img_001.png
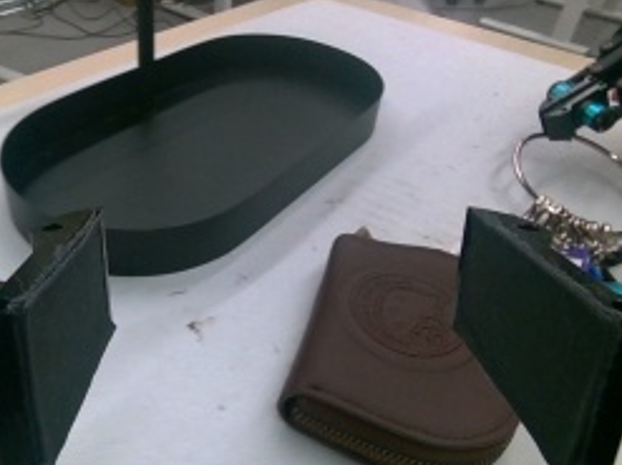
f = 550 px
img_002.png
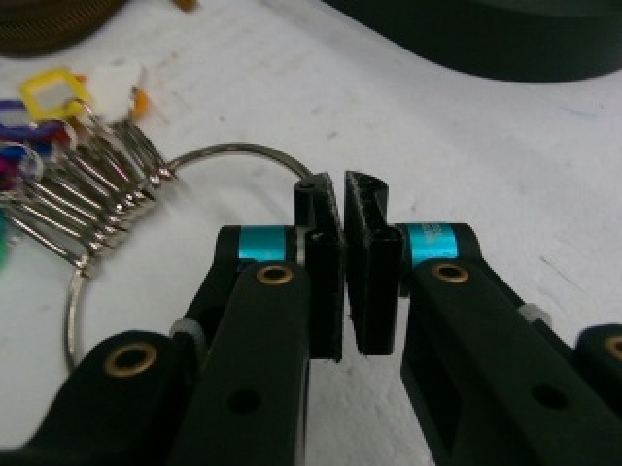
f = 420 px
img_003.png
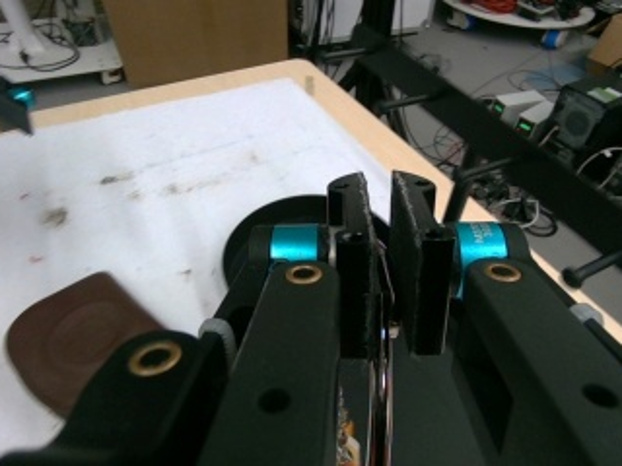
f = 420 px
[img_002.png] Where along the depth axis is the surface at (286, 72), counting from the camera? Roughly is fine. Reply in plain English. Relative to the camera, the surface at (286, 72) sits at a depth of 18 centimetres.
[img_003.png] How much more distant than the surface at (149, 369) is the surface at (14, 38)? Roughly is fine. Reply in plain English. The depth of the surface at (14, 38) exceeds that of the surface at (149, 369) by 197 centimetres.
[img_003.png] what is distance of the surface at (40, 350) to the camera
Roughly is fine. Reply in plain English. Seen from the camera, the surface at (40, 350) lies at a depth of 30 centimetres.
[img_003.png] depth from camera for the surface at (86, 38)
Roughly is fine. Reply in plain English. The distance from the camera to the surface at (86, 38) is 200 centimetres.
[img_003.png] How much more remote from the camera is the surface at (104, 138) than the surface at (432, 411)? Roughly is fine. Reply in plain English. How much farther the surface at (104, 138) is than the surface at (432, 411) from the camera: 23 centimetres.
